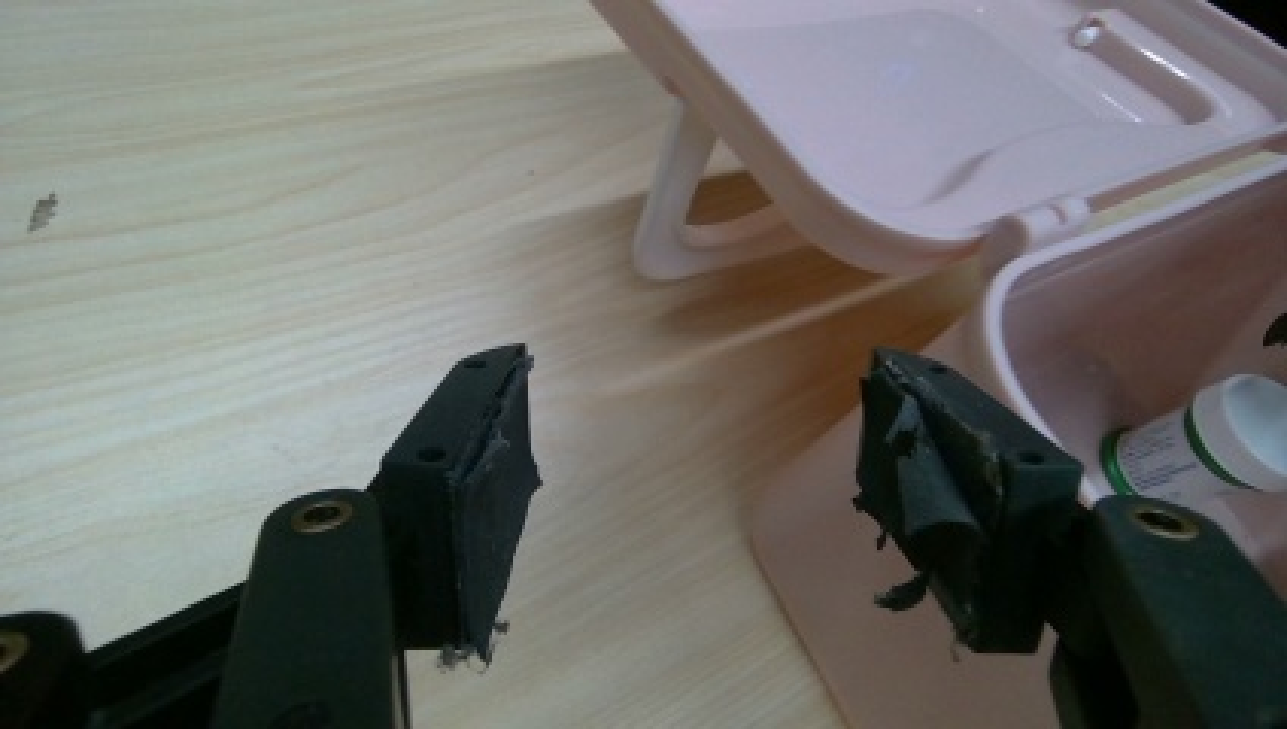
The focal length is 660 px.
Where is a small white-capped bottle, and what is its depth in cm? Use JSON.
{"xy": [1209, 451], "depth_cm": 23.0}
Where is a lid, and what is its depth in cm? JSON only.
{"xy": [924, 116], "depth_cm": 21.2}
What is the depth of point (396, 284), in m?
0.235
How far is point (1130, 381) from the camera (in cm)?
29.2
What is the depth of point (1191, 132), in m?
0.208
